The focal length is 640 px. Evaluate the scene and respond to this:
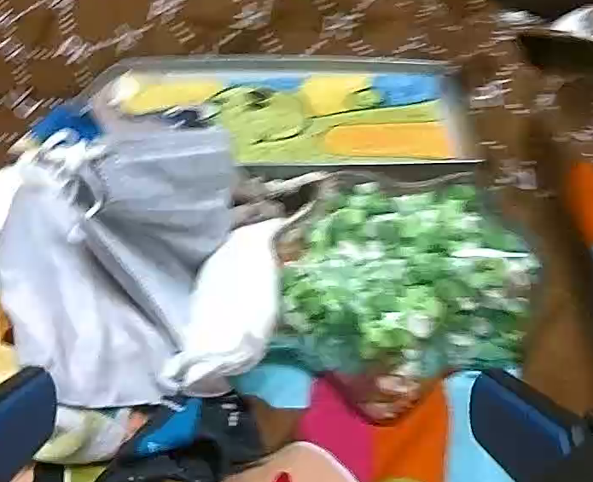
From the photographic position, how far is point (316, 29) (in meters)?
0.757

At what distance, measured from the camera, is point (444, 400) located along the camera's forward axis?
0.330m

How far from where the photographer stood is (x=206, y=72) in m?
0.693

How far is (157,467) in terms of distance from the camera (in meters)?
0.228

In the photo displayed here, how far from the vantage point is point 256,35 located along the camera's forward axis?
2.390 feet

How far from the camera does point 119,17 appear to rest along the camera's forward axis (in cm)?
74.2

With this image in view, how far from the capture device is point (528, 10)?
81.8 cm

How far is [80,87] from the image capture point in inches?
26.62
